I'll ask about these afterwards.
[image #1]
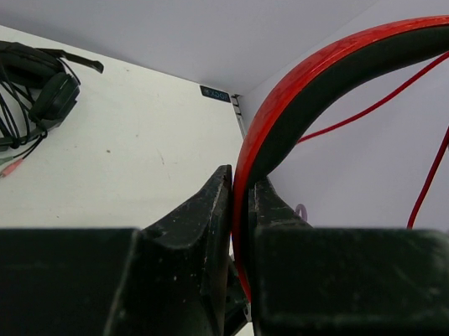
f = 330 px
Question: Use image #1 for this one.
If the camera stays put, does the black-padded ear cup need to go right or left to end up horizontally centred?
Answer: right

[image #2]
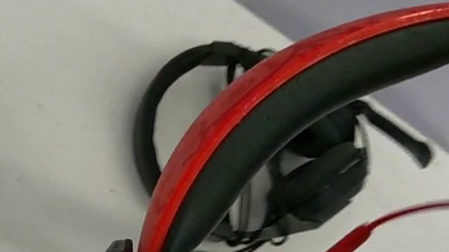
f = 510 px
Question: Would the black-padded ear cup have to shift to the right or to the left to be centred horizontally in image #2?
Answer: left

